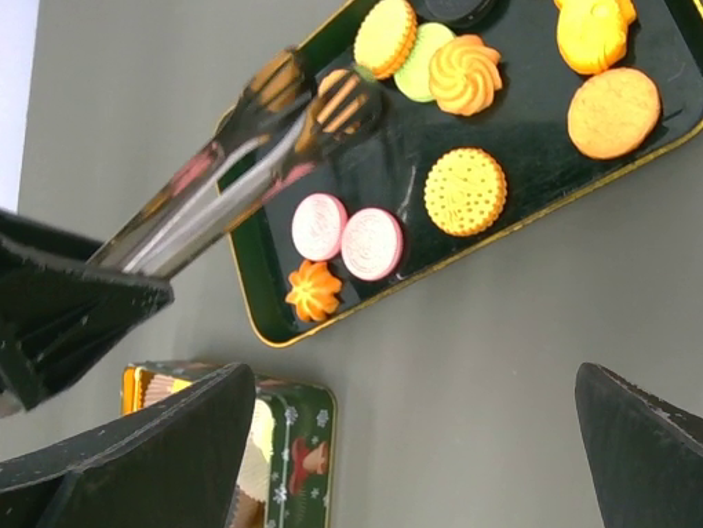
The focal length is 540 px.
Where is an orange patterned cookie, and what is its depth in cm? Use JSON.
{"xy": [314, 287], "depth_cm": 35.5}
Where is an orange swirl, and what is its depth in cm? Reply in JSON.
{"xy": [465, 77], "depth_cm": 29.1}
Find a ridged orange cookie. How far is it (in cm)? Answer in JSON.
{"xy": [386, 36], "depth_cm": 32.1}
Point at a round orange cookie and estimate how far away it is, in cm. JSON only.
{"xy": [615, 108], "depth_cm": 25.6}
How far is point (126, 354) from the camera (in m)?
0.502
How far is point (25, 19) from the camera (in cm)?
66.3
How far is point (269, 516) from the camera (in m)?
0.326
